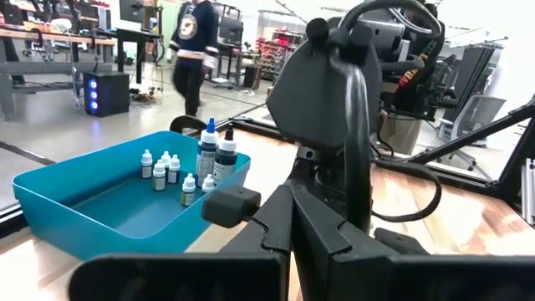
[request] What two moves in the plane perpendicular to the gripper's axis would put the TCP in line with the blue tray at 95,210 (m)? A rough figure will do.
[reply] Go 0.25m left and 0.14m down.
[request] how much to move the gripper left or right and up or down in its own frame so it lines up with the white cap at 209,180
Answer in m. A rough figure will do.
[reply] Move the gripper 0.11m left and 0.13m down.
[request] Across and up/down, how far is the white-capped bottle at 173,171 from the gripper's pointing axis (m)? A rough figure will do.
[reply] It's 0.17m left and 0.13m down.
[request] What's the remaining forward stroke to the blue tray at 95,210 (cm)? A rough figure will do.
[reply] 22cm in the pointing direction.
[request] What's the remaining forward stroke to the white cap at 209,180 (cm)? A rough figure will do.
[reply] 29cm forward.
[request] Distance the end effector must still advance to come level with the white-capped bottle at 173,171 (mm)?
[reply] 320mm or so.
